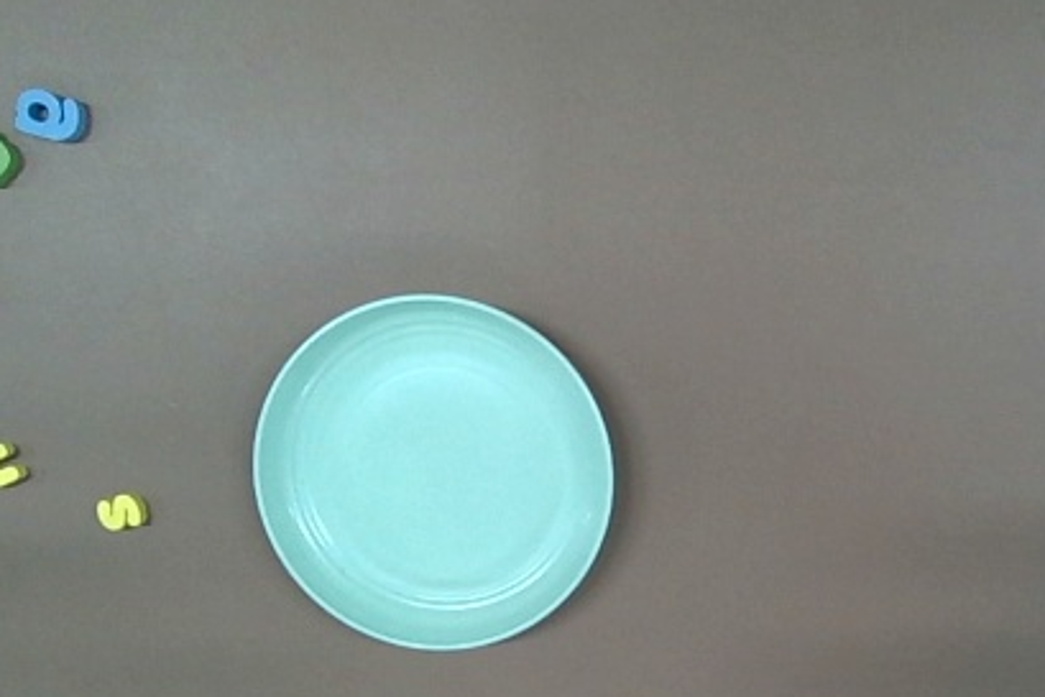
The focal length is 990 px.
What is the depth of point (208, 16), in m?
0.526
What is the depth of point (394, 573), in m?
0.576
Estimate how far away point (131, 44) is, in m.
0.529
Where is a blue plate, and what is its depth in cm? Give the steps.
Pixel: (433, 453)
Edges: (254, 473), (611, 473)
Apparent size = 611 - 254 = 357 px
Real size ≈ 19.8 cm
Depth = focal length · real size / apparent size = 990 · 19.8 / 357 = 54.9 cm
